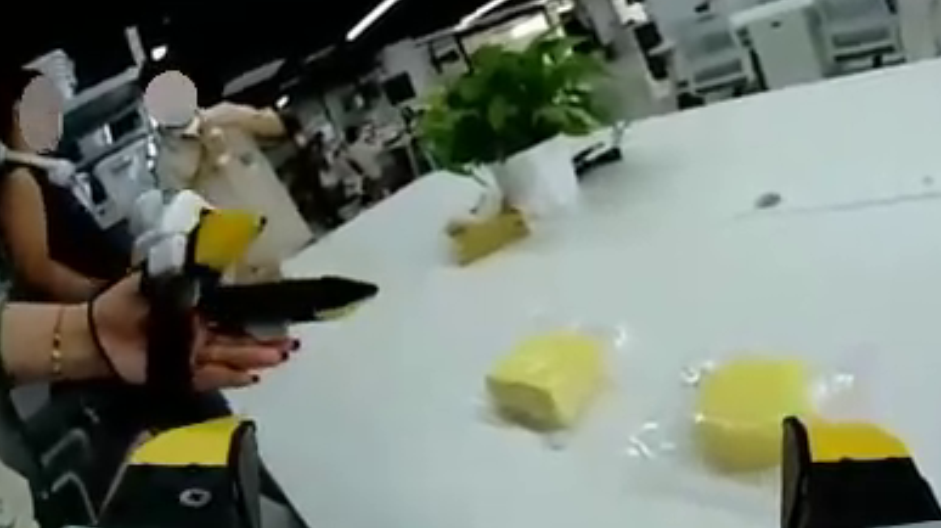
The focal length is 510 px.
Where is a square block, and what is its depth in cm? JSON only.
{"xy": [545, 378], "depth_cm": 40.2}
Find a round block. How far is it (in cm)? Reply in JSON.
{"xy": [757, 409], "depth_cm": 27.0}
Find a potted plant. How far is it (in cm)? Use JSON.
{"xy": [511, 115], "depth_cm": 83.4}
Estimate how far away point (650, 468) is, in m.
0.31
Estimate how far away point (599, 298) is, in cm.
57.6
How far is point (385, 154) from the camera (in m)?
5.71
